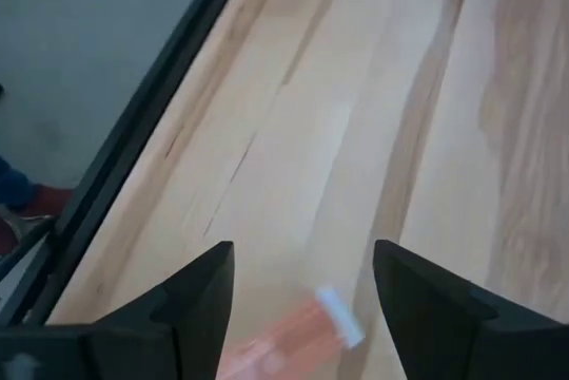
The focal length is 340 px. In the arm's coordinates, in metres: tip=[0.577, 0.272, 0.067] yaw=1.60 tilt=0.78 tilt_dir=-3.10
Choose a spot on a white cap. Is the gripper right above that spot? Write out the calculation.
White cap: pixel (338, 318)
Spot straight below the gripper: (295, 280)
Offset right in the picture ≈ 0.020 m
Offset up in the picture ≈ -0.017 m
Picture right, in the arm's axes = (cos(yaw), sin(yaw)) = (cos(1.60), sin(1.60)) = (-0.029, 1.000)
Picture up, in the arm's axes = (-sin(yaw), cos(yaw)) = (-1.000, -0.029)
Move = offset right * picture right + offset up * picture up = 0.020 * (-0.029, 1.000) + (-0.017) * (-1.000, -0.029) = (0.016, 0.020) m
Target = tip + move = (0.577, 0.272) + (0.016, 0.020) = (0.593, 0.292) m
Length of the move = sqrt(0.016^2 + 0.020^2) = 0.026 m
Lined up (within 0.02 m)? 0.026 >= 0.02, so no
